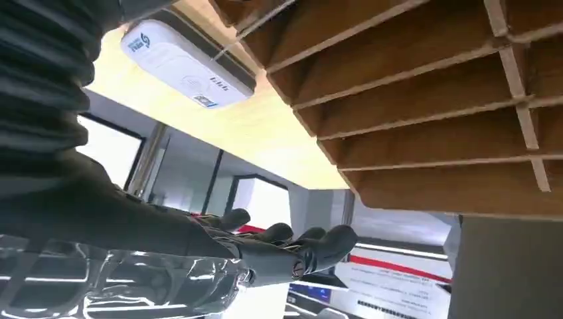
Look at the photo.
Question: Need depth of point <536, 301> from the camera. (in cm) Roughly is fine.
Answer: about 20 cm

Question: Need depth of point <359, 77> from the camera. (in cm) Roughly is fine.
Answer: about 13 cm

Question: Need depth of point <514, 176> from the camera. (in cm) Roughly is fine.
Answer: about 14 cm

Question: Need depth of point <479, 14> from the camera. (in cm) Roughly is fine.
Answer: about 11 cm

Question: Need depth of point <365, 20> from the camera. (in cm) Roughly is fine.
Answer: about 11 cm

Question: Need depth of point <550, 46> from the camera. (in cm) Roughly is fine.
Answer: about 11 cm

